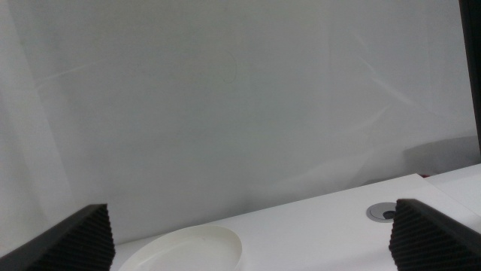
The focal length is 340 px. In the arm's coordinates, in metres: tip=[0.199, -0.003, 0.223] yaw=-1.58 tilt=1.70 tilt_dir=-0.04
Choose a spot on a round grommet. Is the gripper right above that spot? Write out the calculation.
Round grommet: pixel (383, 213)
Going straight down, the gripper lands: below the image
Offset right in the image: about 0.163 m
Offset up in the image: about 0.364 m
Image right, in the arm's axes = (cos(yaw), sin(yaw)) = (cos(-1.58), sin(-1.58)) = (-0.009, -1.000)
Image up, in the arm's axes = (-sin(yaw), cos(yaw)) = (1.000, -0.009)
Move = offset right * image right + offset up * image up = 0.163 * (-0.009, -1.000) + 0.364 * (1.000, -0.009) = (0.363, -0.166) m
Goal = tip + move = (0.199, -0.003) + (0.363, -0.166) = (0.562, -0.169) m
Length of the move = sqrt(0.363^2 + (-0.166)^2) = 0.399 m
Lined up (within 0.02 m)? 0.399 >= 0.02, so no
